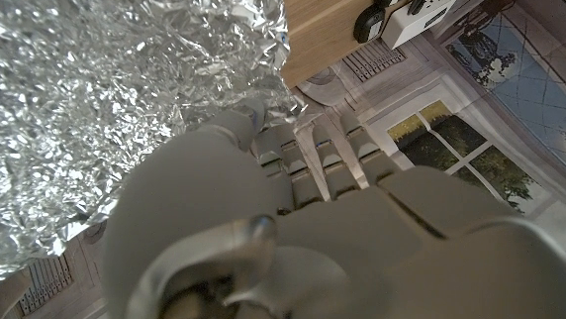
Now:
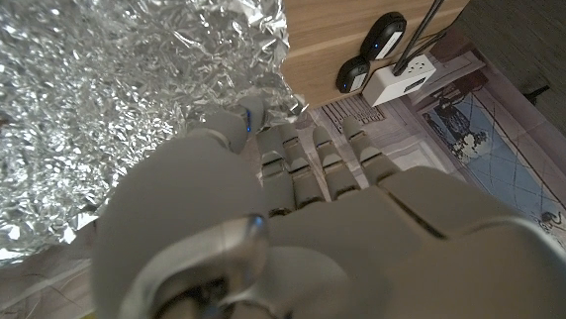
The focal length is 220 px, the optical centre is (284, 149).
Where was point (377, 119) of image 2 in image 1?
[398, 60]
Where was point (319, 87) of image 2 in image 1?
[337, 43]
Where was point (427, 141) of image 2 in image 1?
[450, 73]
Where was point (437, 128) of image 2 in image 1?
[462, 58]
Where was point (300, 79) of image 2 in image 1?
[319, 40]
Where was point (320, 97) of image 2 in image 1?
[339, 51]
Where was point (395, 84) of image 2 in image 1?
[413, 23]
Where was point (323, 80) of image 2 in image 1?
[340, 36]
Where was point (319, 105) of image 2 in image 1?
[339, 58]
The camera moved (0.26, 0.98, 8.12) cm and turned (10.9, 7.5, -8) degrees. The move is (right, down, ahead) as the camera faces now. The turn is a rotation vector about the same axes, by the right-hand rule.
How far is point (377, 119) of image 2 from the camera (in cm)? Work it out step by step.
In image 1: (398, 60)
Lens distortion: small, but non-square pixels can throw off triangulation
Depth: about 52.9 cm
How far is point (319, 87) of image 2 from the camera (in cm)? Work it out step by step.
In image 1: (337, 43)
Lens distortion: small, but non-square pixels can throw off triangulation
Depth: about 44.9 cm
